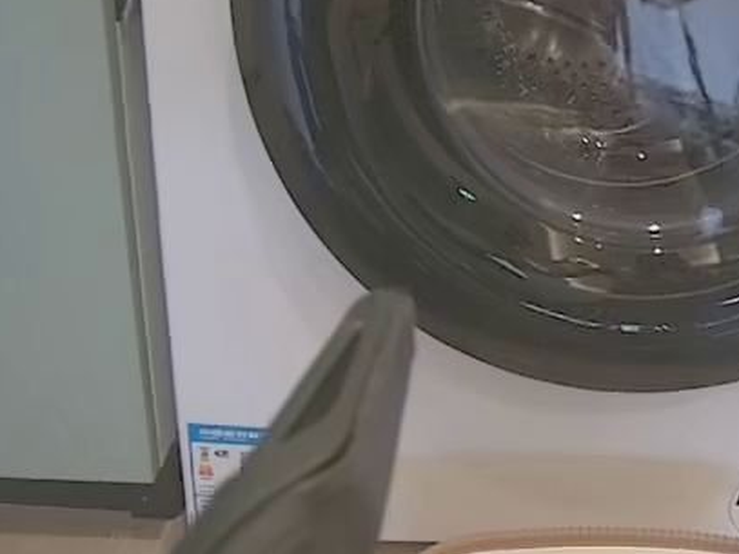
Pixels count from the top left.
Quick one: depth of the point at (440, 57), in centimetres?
approx. 55.2 centimetres

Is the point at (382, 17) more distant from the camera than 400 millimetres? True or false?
true

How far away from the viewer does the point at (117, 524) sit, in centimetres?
approx. 84.1 centimetres

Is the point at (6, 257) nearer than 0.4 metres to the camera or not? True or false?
false

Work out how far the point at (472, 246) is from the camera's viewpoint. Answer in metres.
approx. 0.581 metres

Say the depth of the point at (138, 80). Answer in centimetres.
approx. 57.3 centimetres

